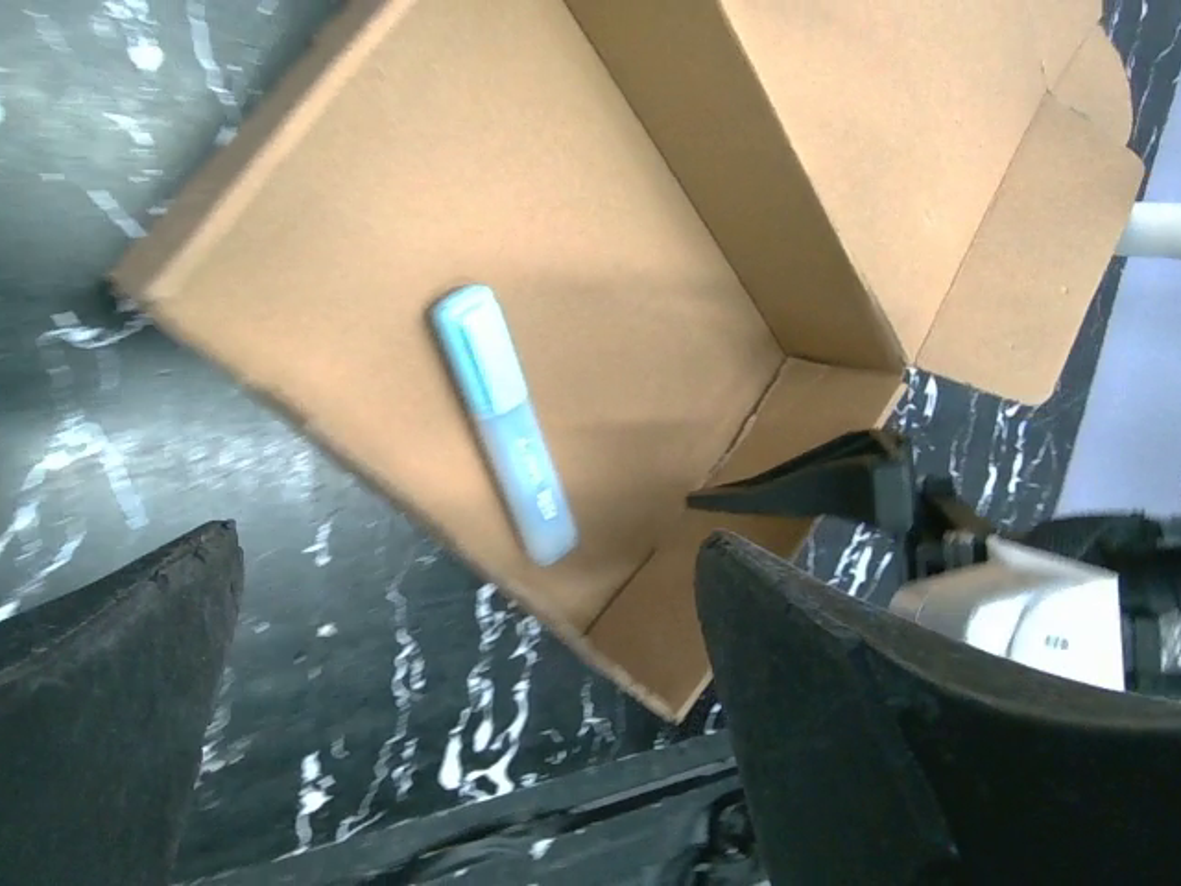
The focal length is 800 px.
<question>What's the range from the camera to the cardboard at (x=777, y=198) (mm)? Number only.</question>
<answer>306</answer>
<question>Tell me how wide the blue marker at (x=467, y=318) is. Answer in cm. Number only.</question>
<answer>2.3</answer>
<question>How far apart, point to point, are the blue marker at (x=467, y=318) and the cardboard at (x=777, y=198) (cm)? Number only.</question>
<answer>13.3</answer>
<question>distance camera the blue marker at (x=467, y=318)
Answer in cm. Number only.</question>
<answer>27.7</answer>
